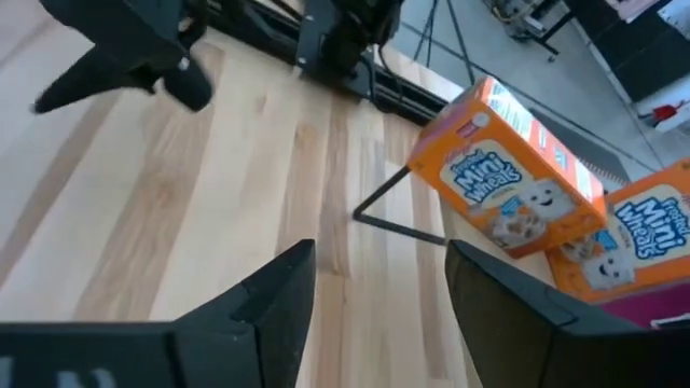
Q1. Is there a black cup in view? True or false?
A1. false

